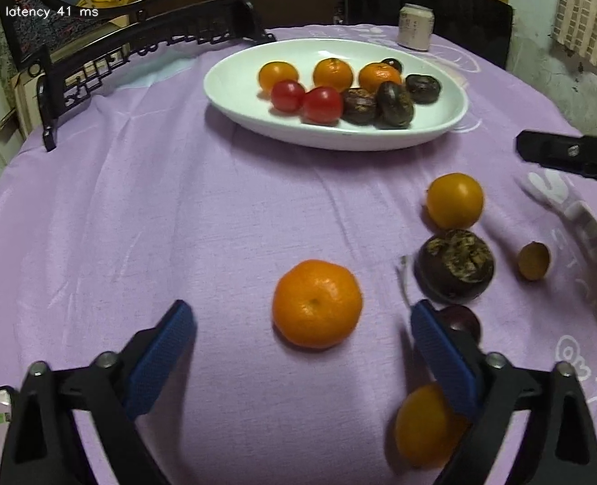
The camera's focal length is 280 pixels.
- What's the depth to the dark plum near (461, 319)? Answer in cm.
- 10.3 cm
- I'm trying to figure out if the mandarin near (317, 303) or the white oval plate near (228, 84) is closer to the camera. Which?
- the mandarin
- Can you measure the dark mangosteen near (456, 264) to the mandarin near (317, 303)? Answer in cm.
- 7.0 cm
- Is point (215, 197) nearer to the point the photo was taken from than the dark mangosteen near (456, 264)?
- no
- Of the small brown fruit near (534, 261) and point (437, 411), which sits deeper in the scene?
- the small brown fruit near (534, 261)
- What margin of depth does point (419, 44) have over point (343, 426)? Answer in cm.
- 28.5 cm
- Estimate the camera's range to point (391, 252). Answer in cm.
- 15.0 cm
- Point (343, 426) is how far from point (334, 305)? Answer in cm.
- 5.4 cm
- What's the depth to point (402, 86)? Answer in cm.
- 19.1 cm
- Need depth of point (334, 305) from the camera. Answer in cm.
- 10.5 cm
